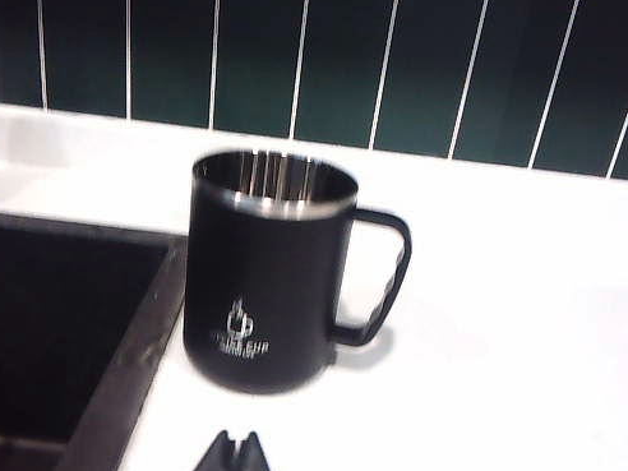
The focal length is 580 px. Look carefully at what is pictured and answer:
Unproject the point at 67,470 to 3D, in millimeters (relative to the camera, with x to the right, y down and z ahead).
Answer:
(-101, 96, 238)

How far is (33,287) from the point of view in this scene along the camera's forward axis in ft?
1.429

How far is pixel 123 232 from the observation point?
17.07 inches

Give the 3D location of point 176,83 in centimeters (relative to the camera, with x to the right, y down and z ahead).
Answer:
(-12.7, -14.1, 53.4)

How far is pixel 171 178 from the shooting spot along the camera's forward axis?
0.555m

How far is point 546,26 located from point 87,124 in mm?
421

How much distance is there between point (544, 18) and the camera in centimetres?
50.8

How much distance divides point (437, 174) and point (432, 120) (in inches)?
1.99

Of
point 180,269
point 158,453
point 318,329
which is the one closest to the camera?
point 158,453

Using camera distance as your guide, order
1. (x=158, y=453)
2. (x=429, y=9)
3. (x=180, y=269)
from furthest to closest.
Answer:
(x=429, y=9)
(x=180, y=269)
(x=158, y=453)

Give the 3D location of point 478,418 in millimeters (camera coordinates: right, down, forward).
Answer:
(86, 96, 309)

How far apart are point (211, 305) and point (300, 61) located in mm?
310

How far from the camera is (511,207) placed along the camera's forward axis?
569 millimetres

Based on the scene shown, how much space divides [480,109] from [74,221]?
1.205 feet

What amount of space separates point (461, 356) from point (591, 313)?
5.44 inches

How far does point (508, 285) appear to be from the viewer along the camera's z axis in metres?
0.459

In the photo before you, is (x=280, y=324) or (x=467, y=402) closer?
(x=280, y=324)

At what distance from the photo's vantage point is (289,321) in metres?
0.281

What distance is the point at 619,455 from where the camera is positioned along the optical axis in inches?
11.74

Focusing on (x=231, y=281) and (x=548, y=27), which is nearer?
(x=231, y=281)

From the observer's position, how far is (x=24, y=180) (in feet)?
1.706

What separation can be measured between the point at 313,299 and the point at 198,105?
32.0 centimetres

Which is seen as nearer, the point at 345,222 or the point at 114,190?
the point at 345,222
